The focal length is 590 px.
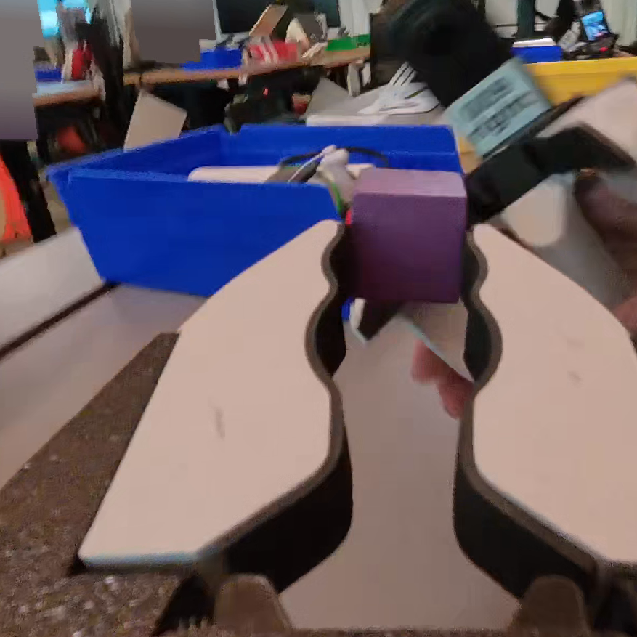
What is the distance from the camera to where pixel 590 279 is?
192mm

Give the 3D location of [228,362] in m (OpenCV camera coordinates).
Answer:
(-0.012, 0.006, 0.091)

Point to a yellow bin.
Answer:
(604, 78)

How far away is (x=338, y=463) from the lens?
75mm

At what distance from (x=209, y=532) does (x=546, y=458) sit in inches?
1.60

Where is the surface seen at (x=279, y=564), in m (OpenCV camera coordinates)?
(-0.004, 0.028, 0.073)

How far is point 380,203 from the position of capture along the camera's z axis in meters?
0.12

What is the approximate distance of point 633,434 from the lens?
2.84 inches

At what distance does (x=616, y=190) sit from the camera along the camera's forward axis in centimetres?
15.6

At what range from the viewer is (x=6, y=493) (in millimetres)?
77

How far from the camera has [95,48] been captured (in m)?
3.61

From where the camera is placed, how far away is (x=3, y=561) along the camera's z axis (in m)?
0.07

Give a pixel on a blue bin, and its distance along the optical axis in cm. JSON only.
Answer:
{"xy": [189, 224], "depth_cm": 44.9}

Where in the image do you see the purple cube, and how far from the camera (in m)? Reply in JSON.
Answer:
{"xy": [408, 236], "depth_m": 0.123}
